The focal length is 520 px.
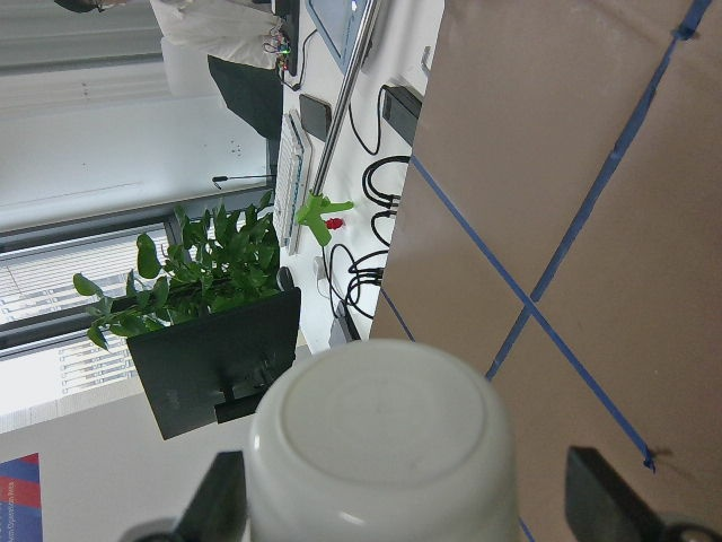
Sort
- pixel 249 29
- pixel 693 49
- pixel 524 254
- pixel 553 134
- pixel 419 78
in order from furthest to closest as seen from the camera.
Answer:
pixel 249 29
pixel 419 78
pixel 524 254
pixel 553 134
pixel 693 49

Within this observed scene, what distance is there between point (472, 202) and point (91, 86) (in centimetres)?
330.0

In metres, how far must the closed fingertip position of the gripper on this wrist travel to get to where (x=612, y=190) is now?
0.296

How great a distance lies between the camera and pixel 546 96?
1.352 ft

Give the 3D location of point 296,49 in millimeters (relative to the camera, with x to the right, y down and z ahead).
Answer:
(-142, -467, 1105)

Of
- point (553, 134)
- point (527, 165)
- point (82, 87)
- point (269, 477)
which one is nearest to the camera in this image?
point (269, 477)

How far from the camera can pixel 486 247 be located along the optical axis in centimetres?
53.3

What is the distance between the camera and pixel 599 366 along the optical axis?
1.407 ft

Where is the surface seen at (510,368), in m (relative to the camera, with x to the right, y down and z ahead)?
(0.153, 0.101, 0.545)

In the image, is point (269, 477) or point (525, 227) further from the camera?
point (525, 227)

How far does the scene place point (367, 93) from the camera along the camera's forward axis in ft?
2.799

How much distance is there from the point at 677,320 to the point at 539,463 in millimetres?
248

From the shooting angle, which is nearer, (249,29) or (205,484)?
(205,484)

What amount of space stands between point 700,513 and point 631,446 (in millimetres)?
62

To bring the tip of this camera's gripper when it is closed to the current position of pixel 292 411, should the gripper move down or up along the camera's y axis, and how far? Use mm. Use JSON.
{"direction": "up", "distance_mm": 24}

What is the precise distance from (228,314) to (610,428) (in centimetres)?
68.4

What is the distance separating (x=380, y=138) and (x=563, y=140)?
46.8cm

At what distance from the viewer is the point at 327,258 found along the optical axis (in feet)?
4.043

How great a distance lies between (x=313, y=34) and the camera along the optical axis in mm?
1003

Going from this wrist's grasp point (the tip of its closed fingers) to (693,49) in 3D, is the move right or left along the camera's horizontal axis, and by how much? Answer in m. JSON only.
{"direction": "right", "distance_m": 0.179}

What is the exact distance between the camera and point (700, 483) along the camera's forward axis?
0.367m

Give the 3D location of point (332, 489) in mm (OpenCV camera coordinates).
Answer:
(-7, 46, 111)

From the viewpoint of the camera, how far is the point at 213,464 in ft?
0.447

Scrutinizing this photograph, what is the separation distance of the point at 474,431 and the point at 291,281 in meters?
1.519

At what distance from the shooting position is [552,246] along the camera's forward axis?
447mm

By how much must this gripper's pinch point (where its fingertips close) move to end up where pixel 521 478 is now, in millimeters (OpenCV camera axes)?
(162, 169, 414)

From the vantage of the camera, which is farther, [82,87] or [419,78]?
[82,87]
